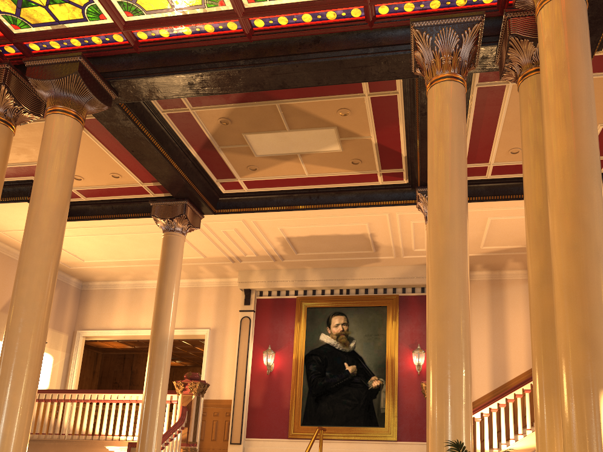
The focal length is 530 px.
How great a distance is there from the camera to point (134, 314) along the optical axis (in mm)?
14214

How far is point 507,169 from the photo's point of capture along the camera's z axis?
7.99 m

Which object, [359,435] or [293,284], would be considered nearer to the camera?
[359,435]

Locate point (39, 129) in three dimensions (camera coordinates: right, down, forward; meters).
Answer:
(-3.59, -1.26, 7.85)

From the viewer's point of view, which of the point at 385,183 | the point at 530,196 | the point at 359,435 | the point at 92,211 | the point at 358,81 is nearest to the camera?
the point at 530,196

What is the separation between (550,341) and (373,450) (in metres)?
8.41

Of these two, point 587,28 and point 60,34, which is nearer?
point 587,28

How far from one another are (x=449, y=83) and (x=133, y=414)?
7.51 m

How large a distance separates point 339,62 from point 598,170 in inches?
119

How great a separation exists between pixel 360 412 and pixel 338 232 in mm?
4265

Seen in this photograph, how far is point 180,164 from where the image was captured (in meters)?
8.09

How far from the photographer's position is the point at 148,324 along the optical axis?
14.0 m

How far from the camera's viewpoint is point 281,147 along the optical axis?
25.7ft

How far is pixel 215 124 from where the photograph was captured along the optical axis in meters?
7.44

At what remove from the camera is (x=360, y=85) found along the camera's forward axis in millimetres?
6527

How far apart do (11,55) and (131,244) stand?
6.03 m

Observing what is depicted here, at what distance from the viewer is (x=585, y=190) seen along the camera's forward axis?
3439 millimetres

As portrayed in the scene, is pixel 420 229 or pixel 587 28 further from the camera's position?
pixel 420 229

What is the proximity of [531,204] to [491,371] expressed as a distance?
8.32m

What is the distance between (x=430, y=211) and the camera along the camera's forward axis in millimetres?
4606

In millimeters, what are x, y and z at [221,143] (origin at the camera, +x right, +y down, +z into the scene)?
(-1126, -1131, 7847)

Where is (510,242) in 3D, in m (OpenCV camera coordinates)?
(4.35, 0.33, 10.81)

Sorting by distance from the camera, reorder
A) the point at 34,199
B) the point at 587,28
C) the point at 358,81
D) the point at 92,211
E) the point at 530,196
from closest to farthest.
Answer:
the point at 587,28 → the point at 530,196 → the point at 34,199 → the point at 358,81 → the point at 92,211
